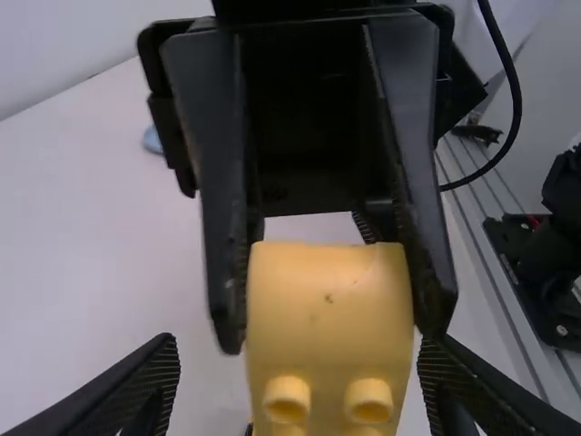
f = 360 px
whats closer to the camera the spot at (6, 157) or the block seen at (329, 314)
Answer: block seen at (329, 314)
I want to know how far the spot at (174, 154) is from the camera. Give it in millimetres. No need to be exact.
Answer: 124
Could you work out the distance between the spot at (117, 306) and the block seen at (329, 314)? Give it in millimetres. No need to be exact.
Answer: 297
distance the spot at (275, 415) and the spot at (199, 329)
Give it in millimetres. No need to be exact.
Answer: 261
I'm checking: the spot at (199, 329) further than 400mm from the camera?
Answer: No.
